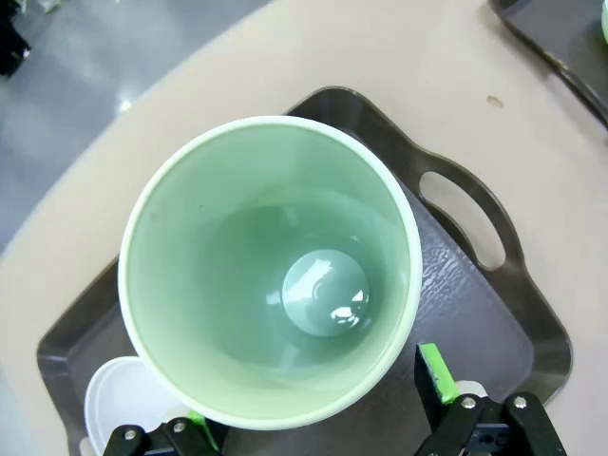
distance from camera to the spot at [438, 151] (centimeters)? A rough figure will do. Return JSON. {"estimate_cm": 26}
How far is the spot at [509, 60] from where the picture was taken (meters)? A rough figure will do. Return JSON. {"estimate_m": 0.27}
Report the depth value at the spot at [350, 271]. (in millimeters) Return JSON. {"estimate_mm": 197}
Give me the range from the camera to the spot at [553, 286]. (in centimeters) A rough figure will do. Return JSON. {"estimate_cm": 23}
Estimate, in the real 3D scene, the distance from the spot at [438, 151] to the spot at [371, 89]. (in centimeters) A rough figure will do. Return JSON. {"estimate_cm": 8}
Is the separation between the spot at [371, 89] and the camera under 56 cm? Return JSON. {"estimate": true}
